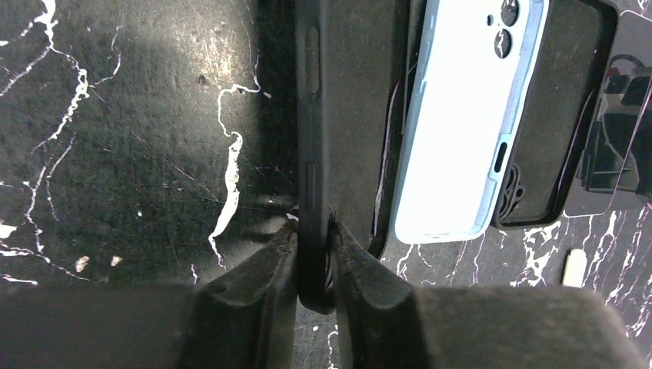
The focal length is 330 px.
Operator: Could you tell me how far to the left or right the black phone case located at column 580, row 24 is from the fingers?
[1] 169mm right
[2] 169mm left
Robot: [1]
Operator: Along the gripper's pointing direction, would the black phone case located at column 580, row 24 lie beyond a 200mm advance?
[1] No
[2] Yes
Robot: [1]
